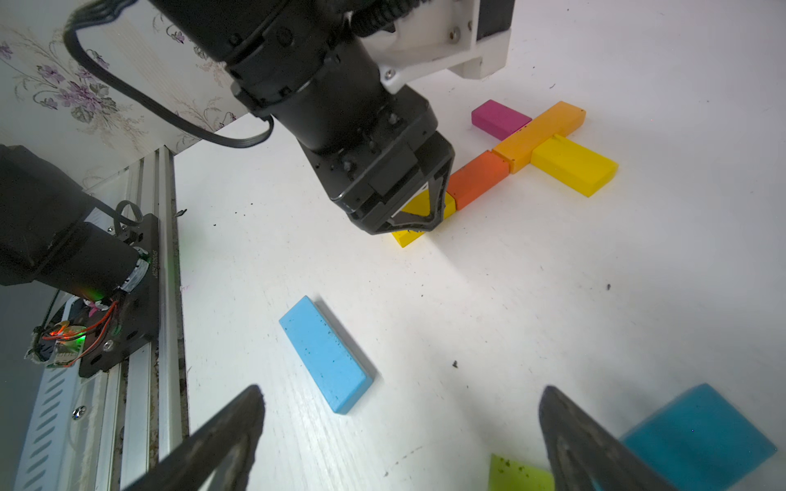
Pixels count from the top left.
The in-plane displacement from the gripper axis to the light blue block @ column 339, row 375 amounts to 38 mm to the left and 69 mm down.
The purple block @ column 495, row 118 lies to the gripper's right.
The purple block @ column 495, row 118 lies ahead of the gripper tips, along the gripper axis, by 258 mm.
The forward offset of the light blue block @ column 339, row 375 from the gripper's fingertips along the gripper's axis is 66 mm.
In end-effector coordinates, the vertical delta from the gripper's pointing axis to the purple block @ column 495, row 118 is 68 mm up.
